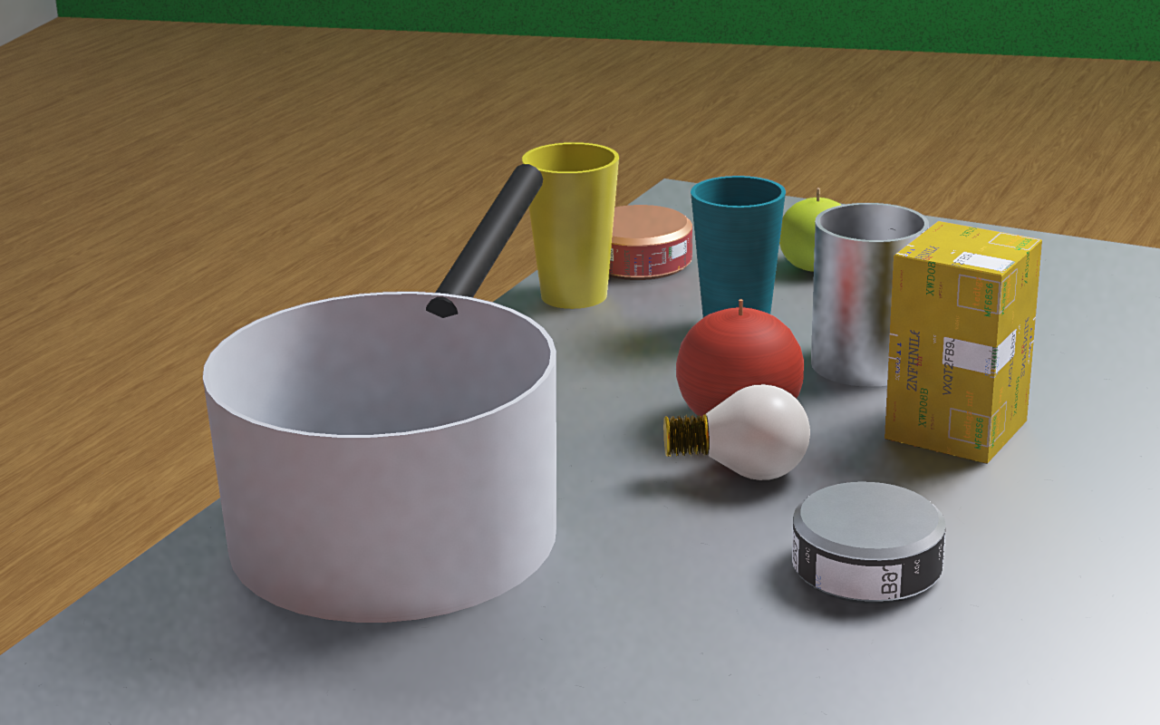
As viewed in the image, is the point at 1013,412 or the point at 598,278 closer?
the point at 1013,412

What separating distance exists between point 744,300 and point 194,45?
371.4 cm

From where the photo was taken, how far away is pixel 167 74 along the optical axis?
4565 mm

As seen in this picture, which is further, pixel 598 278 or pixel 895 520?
pixel 598 278

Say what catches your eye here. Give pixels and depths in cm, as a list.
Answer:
- pot (391, 490): 99.7 cm
- can (868, 542): 103.0 cm

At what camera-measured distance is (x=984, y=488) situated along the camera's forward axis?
1155 mm

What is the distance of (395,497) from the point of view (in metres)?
0.999

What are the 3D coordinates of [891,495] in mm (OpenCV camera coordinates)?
(178, 76, 1078)

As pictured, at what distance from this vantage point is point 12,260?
344.5 cm

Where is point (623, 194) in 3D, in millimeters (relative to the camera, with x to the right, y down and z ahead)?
(85, -330, 3699)

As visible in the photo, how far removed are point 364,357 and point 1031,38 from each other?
364.8 centimetres

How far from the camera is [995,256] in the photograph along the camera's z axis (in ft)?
3.798

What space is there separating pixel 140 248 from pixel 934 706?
2752 mm

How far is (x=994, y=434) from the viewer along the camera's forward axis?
1183mm

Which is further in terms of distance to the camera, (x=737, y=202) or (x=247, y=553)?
(x=737, y=202)

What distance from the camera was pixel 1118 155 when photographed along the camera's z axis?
12.625 feet

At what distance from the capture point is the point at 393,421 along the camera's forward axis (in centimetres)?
119.4

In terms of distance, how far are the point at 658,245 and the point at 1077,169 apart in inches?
98.72
